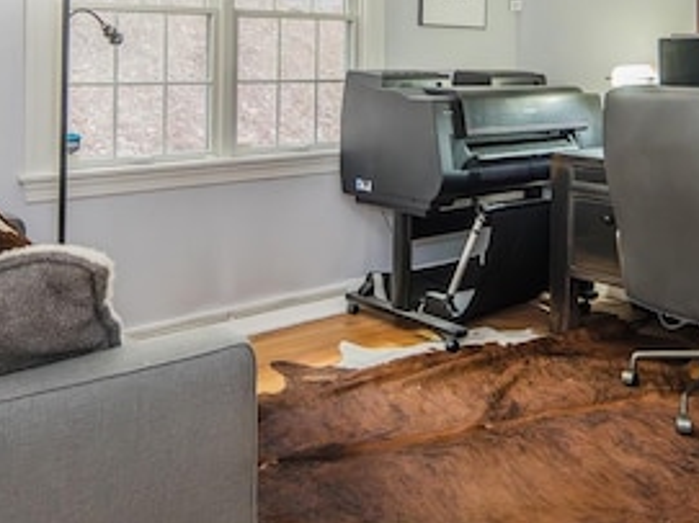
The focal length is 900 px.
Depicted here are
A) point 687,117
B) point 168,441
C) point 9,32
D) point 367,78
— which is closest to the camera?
point 168,441

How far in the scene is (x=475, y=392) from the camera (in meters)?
3.25

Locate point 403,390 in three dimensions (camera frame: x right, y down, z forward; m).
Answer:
(0.20, 0.46, 3.27)

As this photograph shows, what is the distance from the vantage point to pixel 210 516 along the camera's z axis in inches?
67.7

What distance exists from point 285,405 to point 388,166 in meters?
1.22

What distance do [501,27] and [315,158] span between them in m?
1.44

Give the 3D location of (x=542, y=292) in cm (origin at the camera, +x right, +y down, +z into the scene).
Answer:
(95, 15, 438)

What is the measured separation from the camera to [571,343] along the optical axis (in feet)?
12.4

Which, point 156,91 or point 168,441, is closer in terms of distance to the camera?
point 168,441

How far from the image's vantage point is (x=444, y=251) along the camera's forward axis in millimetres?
4627

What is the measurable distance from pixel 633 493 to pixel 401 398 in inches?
36.4

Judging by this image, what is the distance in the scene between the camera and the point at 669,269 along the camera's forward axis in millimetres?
2894

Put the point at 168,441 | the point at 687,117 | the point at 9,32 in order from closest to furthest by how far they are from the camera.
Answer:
the point at 168,441, the point at 687,117, the point at 9,32

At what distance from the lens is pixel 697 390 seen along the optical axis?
3240 millimetres

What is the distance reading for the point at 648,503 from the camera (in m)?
2.46

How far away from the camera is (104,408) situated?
1564mm

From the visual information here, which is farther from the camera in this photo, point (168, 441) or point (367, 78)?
point (367, 78)

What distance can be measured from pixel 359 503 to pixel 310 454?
326 mm

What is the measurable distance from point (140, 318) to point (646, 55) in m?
2.65

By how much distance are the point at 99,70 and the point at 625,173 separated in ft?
6.92

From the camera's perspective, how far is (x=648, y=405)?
123 inches

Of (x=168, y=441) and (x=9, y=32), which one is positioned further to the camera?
(x=9, y=32)

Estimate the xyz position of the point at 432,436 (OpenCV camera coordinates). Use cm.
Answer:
(27, 55, 288)
